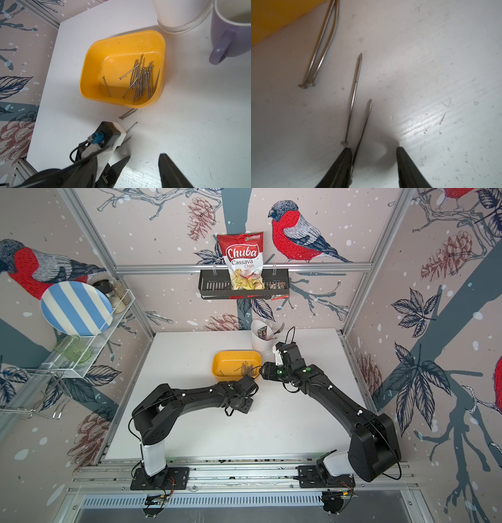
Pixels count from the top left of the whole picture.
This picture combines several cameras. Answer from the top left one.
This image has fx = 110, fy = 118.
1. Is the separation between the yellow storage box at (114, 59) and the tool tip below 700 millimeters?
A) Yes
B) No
A
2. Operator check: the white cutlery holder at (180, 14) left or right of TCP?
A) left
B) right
B
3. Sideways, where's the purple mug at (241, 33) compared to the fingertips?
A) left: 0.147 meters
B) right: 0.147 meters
B
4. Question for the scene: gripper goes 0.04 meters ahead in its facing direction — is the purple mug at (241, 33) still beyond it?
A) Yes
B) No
A
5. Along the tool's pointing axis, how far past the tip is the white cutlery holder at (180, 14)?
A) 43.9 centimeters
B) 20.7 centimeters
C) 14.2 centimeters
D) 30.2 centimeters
B
